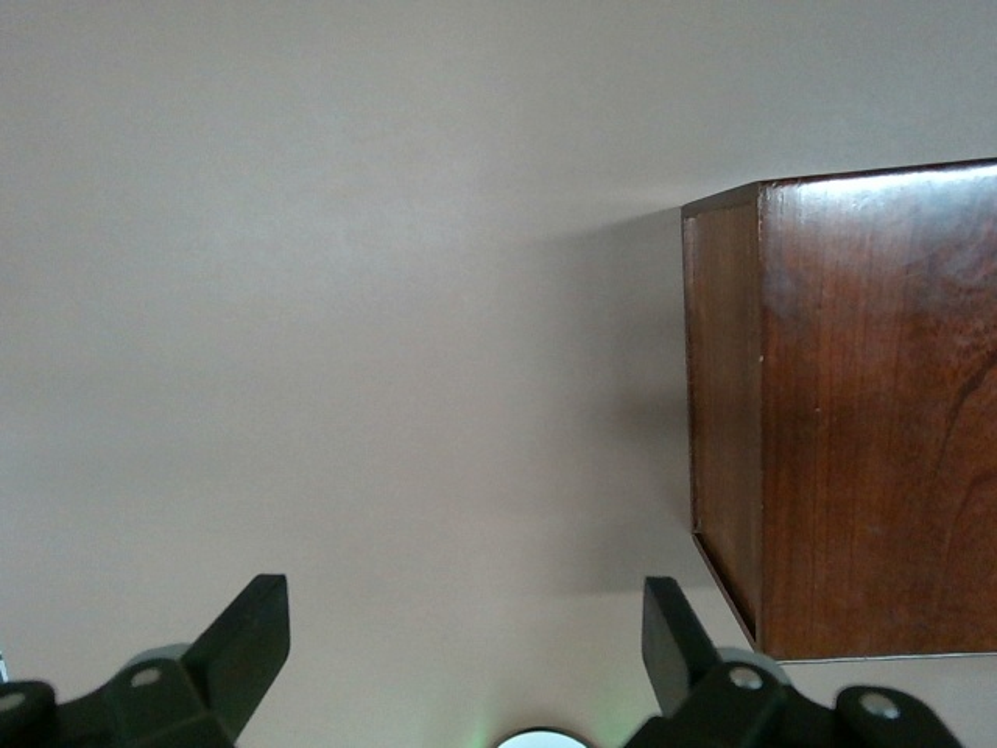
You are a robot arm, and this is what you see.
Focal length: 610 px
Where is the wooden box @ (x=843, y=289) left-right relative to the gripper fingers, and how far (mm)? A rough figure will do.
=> Right by 228 millimetres.
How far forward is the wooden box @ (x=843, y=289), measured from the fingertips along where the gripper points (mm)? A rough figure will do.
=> 231 millimetres.
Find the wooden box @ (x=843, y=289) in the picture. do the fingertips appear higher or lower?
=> Lower.
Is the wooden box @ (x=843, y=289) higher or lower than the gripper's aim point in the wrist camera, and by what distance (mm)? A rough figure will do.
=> Up by 101 millimetres.
